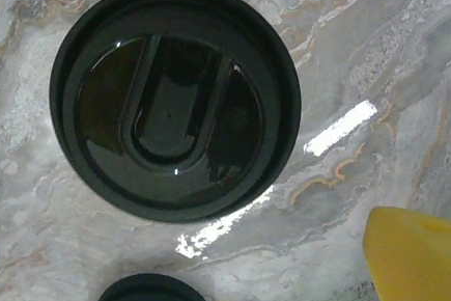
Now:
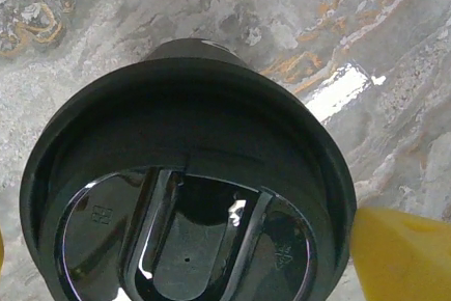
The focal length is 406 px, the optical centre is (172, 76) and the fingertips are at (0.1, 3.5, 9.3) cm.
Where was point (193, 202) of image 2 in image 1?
[175, 66]
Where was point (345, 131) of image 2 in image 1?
[323, 99]
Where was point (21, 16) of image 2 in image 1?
out of view
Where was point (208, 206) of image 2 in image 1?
[187, 69]
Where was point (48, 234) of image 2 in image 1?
[70, 89]
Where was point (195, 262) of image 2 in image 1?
[175, 117]
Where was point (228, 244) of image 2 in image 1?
[200, 103]
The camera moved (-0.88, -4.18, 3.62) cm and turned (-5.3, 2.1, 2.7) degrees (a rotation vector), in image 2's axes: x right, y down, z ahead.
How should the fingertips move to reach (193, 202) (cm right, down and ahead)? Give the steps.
Match in image 1: (175, 66)
Lens distortion: small
Without the rotation = (175, 66) rotated by (5.3, -2.1, -2.7) degrees = (159, 28)
Shift in y = 28 - 202 = -174 px
Pixels from centre = 28 - 76 = -48 px
Depth = (focal length * move down - pixels from centre * move ahead) / shift = (406 * (-4.18) - (-48) * 3.62) / (-174) = (-1697.08 - (-173.76)) / (-174) = -1523.32 / (-174) = 8.8 cm
Right of the camera = (x - centre x) * depth / focal length = (193 - 172) * 8.8 / 406 = 0.5 cm
Down from the camera = (y - centre y) * depth / focal length = (202 - 76) * 8.8 / 406 = 2.7 cm
Offset = (right, down, depth) - fingertips = (0.5, 2.7, 8.8) - (0.1, 3.5, 9.3) = (0.4, -0.8, -0.5) cm
Between the fingers? yes
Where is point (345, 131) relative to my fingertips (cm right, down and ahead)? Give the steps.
Match in image 1: (323, 99)
Lens distortion: small
Without the rotation = (323, 99) rotated by (5.3, -2.1, -2.7) degrees = (306, 55)
Shift in y = 55 - 131 = -76 px
Pixels from centre = 55 - 76 = -21 px
Depth = (focal length * move down - pixels from centre * move ahead) / shift = (406 * (-4.18) - (-21) * 3.62) / (-76) = (-1697.08 - (-76.02)) / (-76) = -1621.06 / (-76) = 21.3 cm
Right of the camera = (x - centre x) * depth / focal length = (345 - 172) * 21.3 / 406 = 9.1 cm
Down from the camera = (y - centre y) * depth / focal length = (131 - 76) * 21.3 / 406 = 2.9 cm
Offset = (right, down, depth) - fingertips = (9.1, 2.9, 21.3) - (0.1, 3.5, 9.3) = (9.0, -0.6, 12.0) cm
Between the fingers? no
